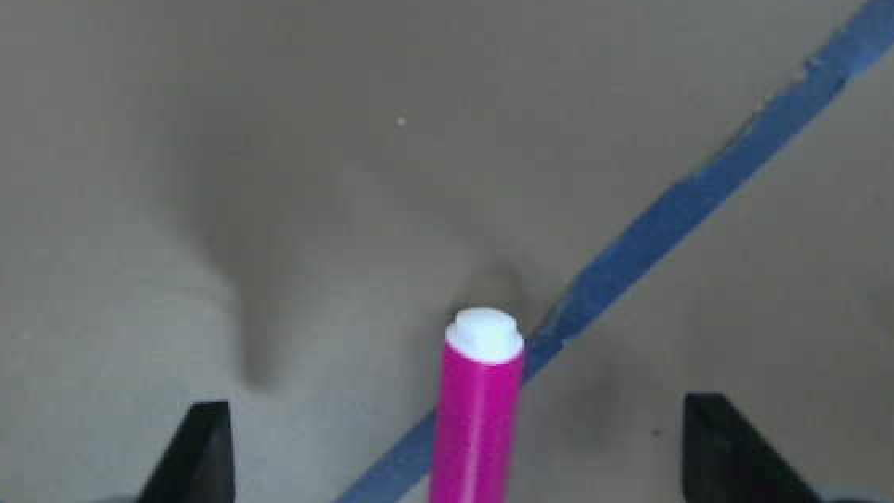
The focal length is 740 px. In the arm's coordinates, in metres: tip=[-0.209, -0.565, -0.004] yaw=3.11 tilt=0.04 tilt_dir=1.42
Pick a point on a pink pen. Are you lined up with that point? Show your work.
Pink pen: pixel (473, 427)
Going straight down, the gripper lands at: (452, 414)
Gap right in the picture ≈ 0.003 m
Gap up in the picture ≈ 0.006 m
Picture right, in the arm's axes = (cos(yaw), sin(yaw)) = (cos(3.11), sin(3.11)) = (-1.000, 0.032)
Picture up, in the arm's axes = (-sin(yaw), cos(yaw)) = (-0.032, -1.000)
Move = gap right × picture right + gap up × picture up = 0.003 × (-1.000, 0.032) + 0.006 × (-0.032, -1.000) = (-0.003, -0.006) m
New position = tip + move = (-0.209, -0.565) + (-0.003, -0.006) = (-0.212, -0.571) m
Distance to move = √((-0.003)² + (-0.006)²) = 0.007 m
Lined up (within 0.02 m)? 0.007 < 0.02, so yes
